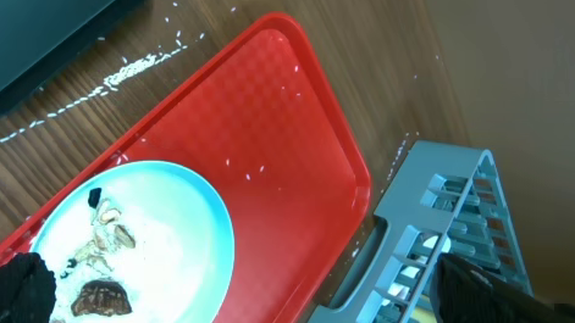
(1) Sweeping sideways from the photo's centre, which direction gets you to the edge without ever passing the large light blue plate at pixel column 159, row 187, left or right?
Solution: right
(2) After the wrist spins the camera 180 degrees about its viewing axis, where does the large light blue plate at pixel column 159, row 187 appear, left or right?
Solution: right
